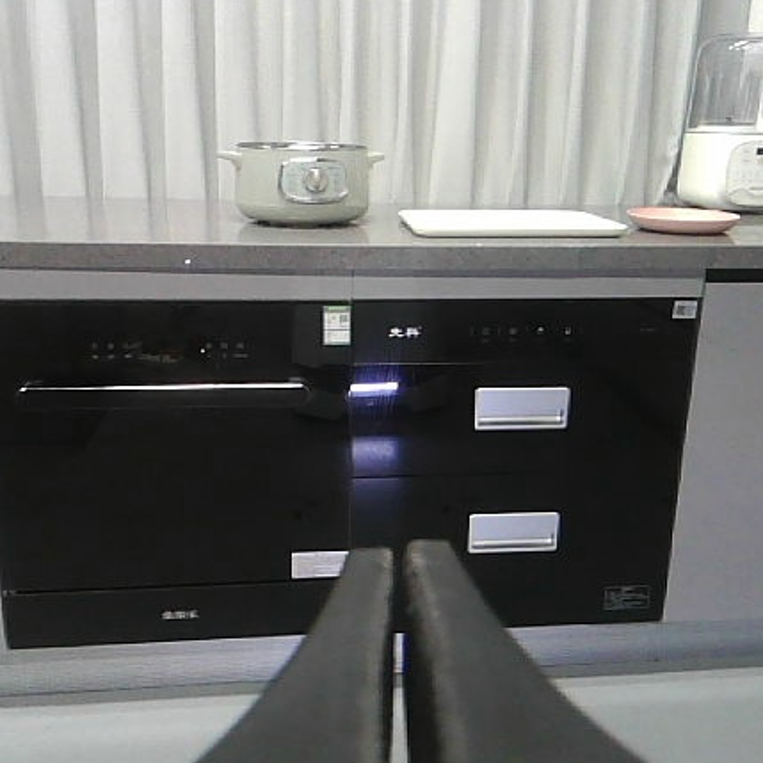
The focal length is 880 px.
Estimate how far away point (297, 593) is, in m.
1.55
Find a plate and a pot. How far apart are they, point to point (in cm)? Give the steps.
Plate: at (667, 219), depth: about 153.4 cm
Pot: at (299, 184), depth: about 148.2 cm
Difference across the image: about 63.7 cm
Depth difference = 153.4 - 148.2 = 5.2 cm
Straight-line distance = sqrt(difference across the image^2 + depth difference^2) = sqrt(63.7^2 + 5.2^2) = 63.9 cm
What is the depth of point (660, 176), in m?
2.02
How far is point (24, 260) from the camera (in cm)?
132.0
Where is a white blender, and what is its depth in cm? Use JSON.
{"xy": [742, 98], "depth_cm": 188.4}
